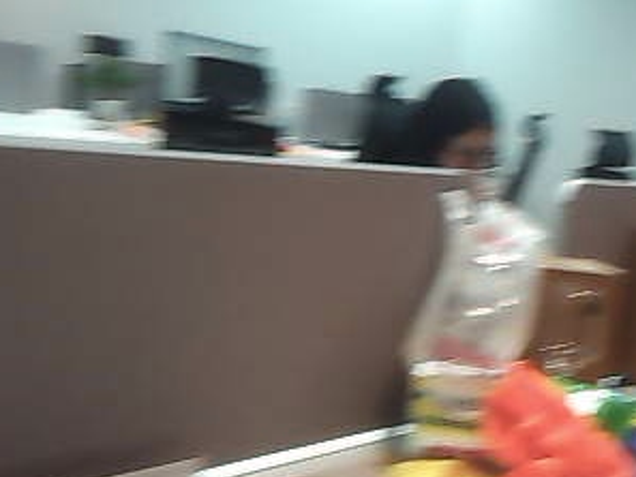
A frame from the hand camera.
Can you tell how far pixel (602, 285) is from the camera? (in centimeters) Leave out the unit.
121.5
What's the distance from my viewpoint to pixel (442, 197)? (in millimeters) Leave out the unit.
1125
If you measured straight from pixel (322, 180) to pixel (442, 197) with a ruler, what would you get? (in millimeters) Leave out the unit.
189
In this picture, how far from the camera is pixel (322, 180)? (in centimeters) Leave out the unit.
99.9
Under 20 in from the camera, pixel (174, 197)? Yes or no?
no
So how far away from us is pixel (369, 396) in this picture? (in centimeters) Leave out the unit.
113.6
